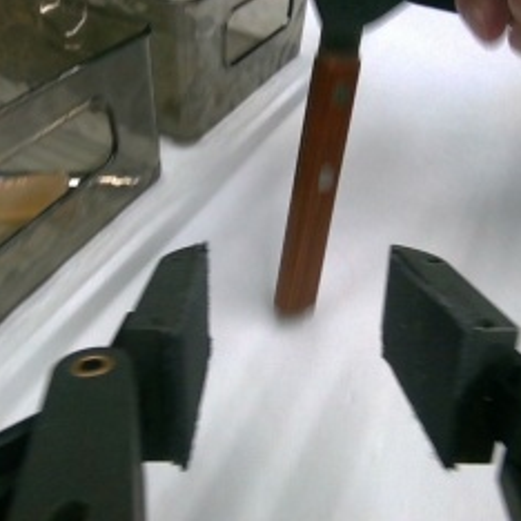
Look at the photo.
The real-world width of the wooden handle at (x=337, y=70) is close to 1.3 centimeters.
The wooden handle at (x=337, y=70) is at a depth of 13.4 centimeters.
